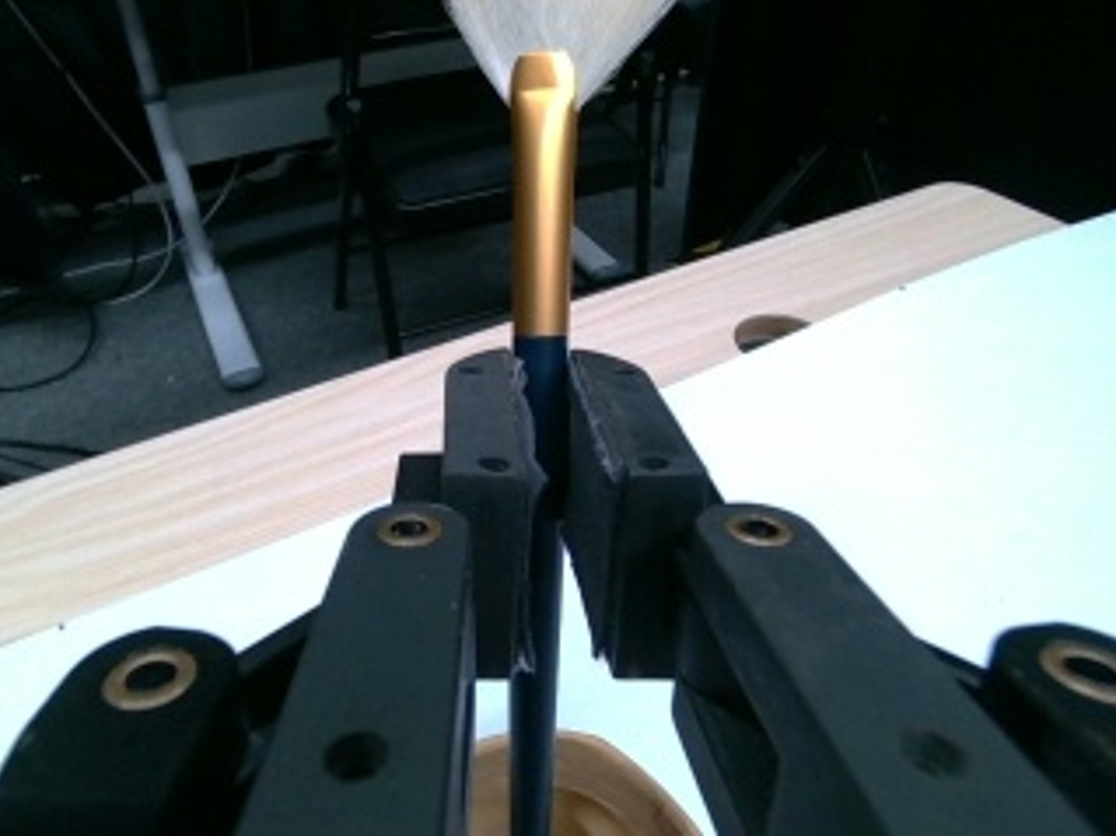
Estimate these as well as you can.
What length does the gold ferrule have?
[1] 25 mm
[2] 50 mm
[3] 35 mm
Answer:
3
Find the distance between the gold ferrule and the camera.
[1] 21 mm
[2] 10 mm
[3] 94 mm
[4] 45 mm
Answer:
3
